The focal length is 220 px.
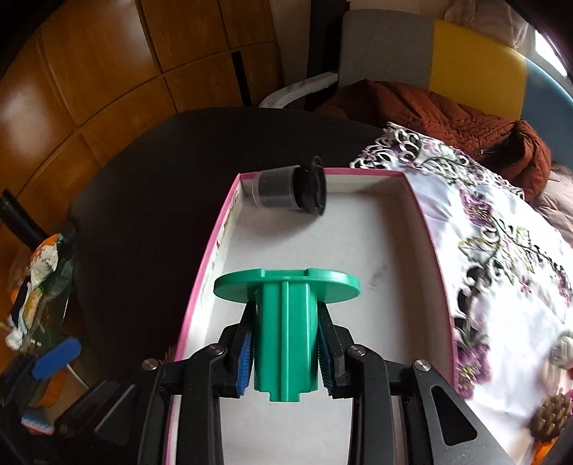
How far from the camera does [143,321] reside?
7.22 inches

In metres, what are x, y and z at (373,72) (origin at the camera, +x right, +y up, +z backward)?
(0.342, 0.688, -0.593)

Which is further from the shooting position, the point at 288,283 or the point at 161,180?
the point at 161,180

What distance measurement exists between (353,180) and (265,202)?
9.9 centimetres

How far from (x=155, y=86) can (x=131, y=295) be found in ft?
2.769

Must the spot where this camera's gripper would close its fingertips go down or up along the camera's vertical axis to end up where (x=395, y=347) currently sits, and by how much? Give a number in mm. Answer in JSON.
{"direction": "down", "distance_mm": 37}

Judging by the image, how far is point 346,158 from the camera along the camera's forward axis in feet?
0.928

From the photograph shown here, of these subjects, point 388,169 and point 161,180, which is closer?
point 388,169

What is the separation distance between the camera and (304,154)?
30.1 cm

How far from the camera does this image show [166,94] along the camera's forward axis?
62.1 centimetres

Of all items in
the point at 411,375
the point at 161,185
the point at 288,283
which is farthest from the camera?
the point at 161,185

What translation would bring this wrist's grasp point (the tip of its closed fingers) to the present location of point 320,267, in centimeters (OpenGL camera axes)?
(2.9, 2.1, -5.9)

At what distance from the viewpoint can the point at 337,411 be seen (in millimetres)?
120

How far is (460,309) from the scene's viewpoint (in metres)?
0.150

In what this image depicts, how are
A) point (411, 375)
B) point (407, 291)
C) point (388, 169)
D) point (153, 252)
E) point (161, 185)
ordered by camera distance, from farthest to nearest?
point (161, 185) > point (388, 169) > point (153, 252) > point (407, 291) > point (411, 375)

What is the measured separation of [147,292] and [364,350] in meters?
0.222

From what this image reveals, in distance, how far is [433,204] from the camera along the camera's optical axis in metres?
0.212

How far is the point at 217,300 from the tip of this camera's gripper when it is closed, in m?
0.082

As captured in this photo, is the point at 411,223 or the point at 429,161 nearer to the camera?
the point at 411,223

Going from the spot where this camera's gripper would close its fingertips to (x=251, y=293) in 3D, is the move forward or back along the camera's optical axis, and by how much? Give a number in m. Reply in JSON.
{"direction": "back", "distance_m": 0.021}

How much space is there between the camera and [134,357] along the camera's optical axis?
16.1cm

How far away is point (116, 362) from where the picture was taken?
158 millimetres

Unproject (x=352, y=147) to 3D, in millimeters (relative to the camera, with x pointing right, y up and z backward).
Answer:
(103, 157, -299)

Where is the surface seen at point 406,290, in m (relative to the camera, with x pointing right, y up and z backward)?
(0.102, -0.034, -0.162)

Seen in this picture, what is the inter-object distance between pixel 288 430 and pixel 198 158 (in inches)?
15.81

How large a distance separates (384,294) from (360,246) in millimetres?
51

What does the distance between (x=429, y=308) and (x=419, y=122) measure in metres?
0.501
